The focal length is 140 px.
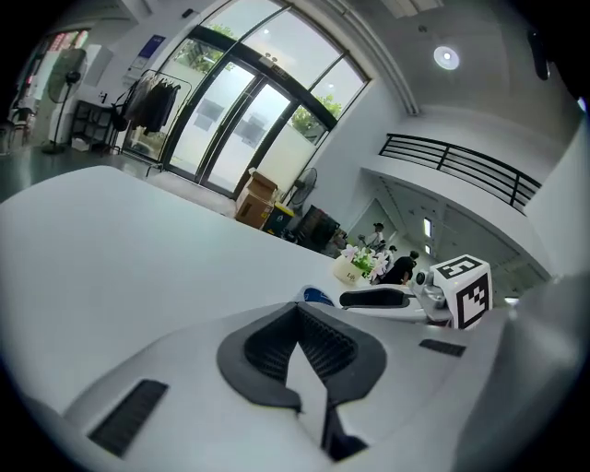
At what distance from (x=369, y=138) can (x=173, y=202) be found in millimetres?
3852

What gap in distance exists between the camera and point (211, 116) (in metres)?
1.717

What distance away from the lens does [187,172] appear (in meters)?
2.034

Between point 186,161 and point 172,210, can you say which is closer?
point 172,210

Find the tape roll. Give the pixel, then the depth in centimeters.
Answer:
(317, 296), 25.6 centimeters

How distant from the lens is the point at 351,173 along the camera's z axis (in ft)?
9.943

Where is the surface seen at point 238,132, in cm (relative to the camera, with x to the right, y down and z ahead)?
(-101.4, -185.4, 205.6)

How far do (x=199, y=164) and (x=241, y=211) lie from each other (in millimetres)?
1258

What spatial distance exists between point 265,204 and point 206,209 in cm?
187.5

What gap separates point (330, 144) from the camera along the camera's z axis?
2.488 m

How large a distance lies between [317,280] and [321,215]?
224.4 centimetres

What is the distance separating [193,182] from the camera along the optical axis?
2143 mm

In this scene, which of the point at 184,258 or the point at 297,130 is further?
the point at 297,130

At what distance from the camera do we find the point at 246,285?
0.232m

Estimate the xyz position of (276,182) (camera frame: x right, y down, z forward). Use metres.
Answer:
(-0.399, -1.132, 2.811)

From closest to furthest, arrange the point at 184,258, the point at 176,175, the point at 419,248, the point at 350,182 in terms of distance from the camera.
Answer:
the point at 184,258, the point at 176,175, the point at 350,182, the point at 419,248

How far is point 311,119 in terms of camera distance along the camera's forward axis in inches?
93.08

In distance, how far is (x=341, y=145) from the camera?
8.423ft
